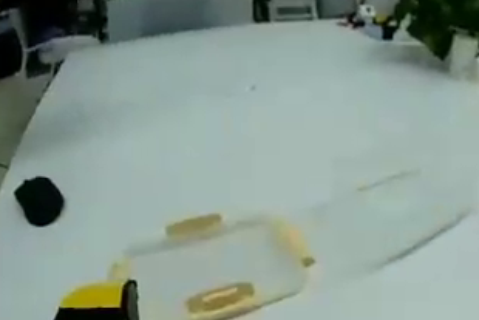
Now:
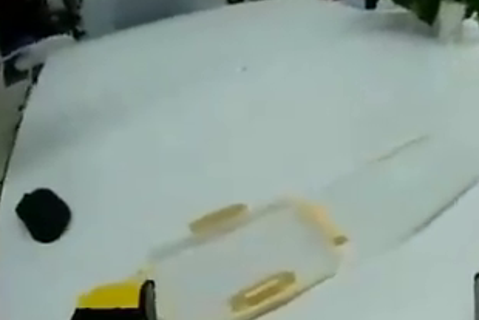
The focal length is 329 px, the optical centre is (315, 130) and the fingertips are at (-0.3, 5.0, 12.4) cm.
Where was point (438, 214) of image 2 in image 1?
[417, 246]
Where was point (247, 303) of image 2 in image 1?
[205, 307]
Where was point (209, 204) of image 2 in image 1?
[190, 211]
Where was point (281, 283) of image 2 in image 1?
[239, 293]
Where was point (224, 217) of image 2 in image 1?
[200, 225]
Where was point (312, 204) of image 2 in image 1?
[289, 225]
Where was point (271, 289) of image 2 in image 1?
[228, 297]
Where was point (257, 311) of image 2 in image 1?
[217, 316]
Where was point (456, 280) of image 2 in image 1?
[425, 312]
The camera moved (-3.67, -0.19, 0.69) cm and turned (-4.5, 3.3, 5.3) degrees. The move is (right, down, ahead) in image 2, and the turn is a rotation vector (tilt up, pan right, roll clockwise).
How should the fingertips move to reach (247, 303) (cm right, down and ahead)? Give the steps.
In image 1: (205, 307)
Lens distortion: too large to triangulate
Estimated depth ≈ 23.4 cm
Right of the camera ≈ -5.5 cm
Down from the camera ≈ 14.0 cm
From the fingertips = (right, down, depth) - fingertips = (-5.5, 14.0, 23.4) - (-0.3, 5.0, 12.4) = (-5.2, 9.0, 11.0) cm
Would the fingertips close on that exact spot? no
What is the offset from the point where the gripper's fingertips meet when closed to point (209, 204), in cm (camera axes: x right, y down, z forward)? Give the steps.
In image 1: (190, 211)
Lens distortion: significant, but it mostly cancels in the depth
With the camera's turn undone = (190, 211) rotated by (4.5, -3.3, -5.3) degrees = (177, 198)
Disparity in x = 177 - 209 = -32 px
Pixels from centre = 177 - 315 = -138 px
Depth = (focal length × move right - pixels from centre × move ahead) / disparity = (329 × (-3.67) - (-138) × 0.69) / (-32) = (-1207.43 - (-95.22)) / (-32) = -1112.21 / (-32) = 34.8 cm
Right of the camera ≈ -11.9 cm
Down from the camera ≈ 8.3 cm
From the fingertips = (right, down, depth) - fingertips = (-11.9, 8.3, 34.8) - (-0.3, 5.0, 12.4) = (-11.6, 3.3, 22.4) cm
Would the fingertips close on that exact spot? no
